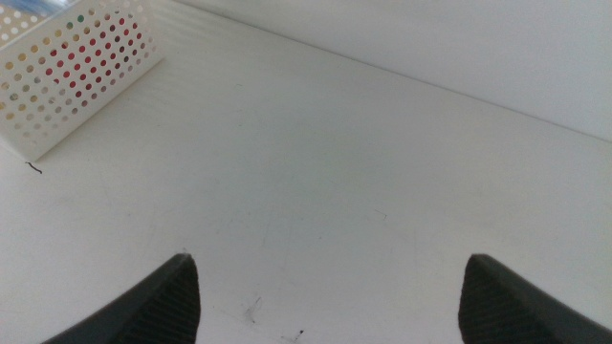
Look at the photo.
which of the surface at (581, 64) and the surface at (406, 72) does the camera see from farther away surface at (406, 72)
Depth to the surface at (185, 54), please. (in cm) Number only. 63.2
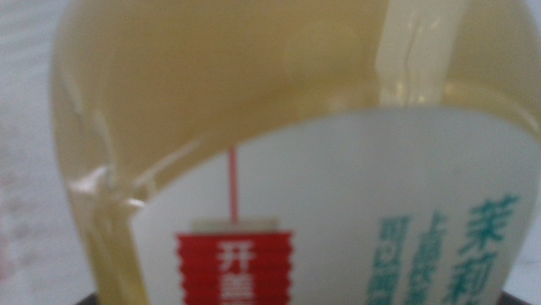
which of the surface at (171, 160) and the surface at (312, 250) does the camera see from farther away surface at (171, 160)
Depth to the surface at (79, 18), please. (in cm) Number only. 30.0
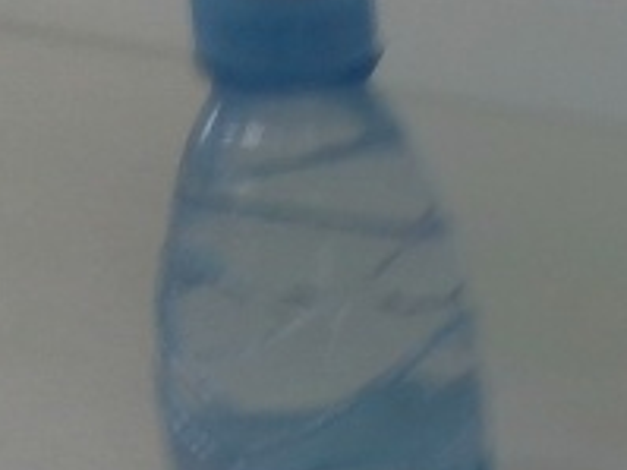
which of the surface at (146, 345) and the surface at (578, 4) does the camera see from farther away surface at (578, 4)
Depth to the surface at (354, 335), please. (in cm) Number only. 26.1
